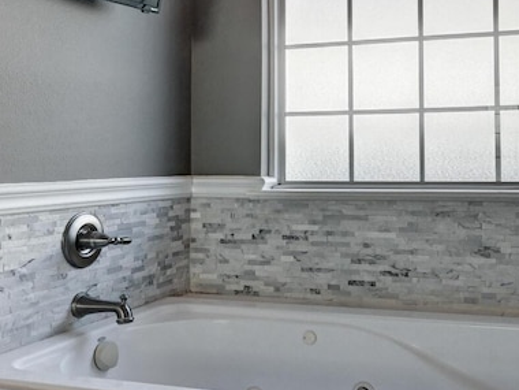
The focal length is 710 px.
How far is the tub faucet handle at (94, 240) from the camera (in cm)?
227.9
